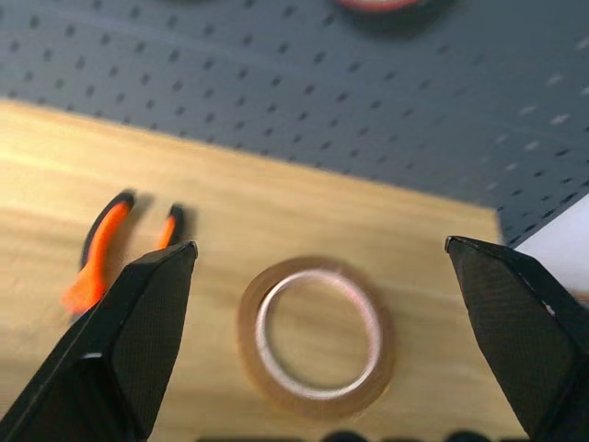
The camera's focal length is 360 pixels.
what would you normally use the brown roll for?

it's tape, so it's normally used for sticking things together or sealing packages.

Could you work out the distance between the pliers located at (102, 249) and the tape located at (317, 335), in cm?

Approximately 15 centimeters.

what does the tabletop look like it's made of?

light-coloured wood

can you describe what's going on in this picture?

a gripper with two dark jaws is over a light wooden work surface with a brown ring-shaped roll of tape in the middle and a tool with orange and black handles on the left. behind it is a dark grey board full of small holes, with part of something red at the top edge.

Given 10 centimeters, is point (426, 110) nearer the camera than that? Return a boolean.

False

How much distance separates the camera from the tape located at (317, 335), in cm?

Approximately 25 centimeters.

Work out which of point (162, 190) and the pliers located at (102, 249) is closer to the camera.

The pliers located at (102, 249).

